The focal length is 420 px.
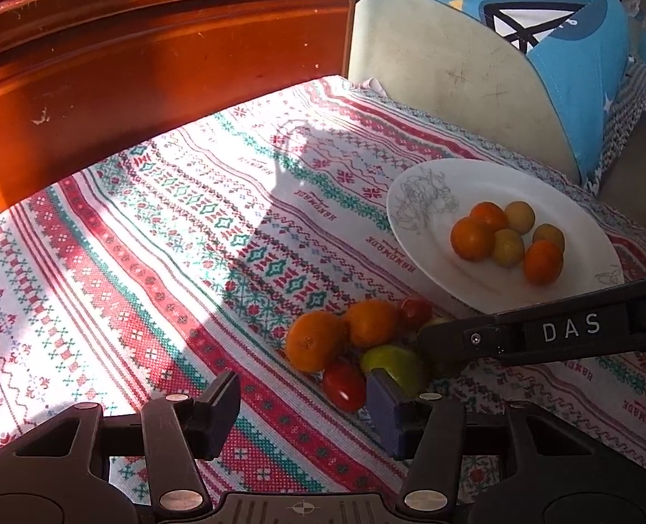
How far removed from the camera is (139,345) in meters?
0.208

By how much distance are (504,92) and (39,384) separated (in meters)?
0.474

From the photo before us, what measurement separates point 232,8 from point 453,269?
30.0 centimetres

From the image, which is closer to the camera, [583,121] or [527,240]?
[527,240]

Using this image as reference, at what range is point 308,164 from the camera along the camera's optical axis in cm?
35.2

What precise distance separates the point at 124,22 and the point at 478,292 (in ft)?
1.076

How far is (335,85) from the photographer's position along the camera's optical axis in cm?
47.3

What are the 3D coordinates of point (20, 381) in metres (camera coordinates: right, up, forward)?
(-0.166, -0.065, 0.179)

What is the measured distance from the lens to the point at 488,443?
87mm

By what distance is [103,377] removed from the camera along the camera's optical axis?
0.622ft

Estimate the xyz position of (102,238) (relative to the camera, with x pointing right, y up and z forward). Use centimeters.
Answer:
(-15.4, 1.8, 26.3)

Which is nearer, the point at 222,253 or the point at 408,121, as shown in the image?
the point at 222,253

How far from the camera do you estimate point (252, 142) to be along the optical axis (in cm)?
36.7

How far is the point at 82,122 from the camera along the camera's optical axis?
0.943 ft

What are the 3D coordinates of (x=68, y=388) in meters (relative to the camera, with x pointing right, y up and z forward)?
(-0.133, -0.065, 0.182)

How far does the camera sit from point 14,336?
19.8 centimetres

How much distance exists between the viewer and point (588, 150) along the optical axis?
14.21 inches

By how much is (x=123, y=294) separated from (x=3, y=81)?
0.625 ft

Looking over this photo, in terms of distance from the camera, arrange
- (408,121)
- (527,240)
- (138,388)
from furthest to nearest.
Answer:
(408,121)
(527,240)
(138,388)

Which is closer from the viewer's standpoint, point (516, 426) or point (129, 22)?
point (516, 426)

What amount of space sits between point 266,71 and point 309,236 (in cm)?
22.8

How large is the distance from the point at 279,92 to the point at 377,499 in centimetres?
43.3

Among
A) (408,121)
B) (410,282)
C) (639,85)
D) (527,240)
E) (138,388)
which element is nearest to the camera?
(138,388)
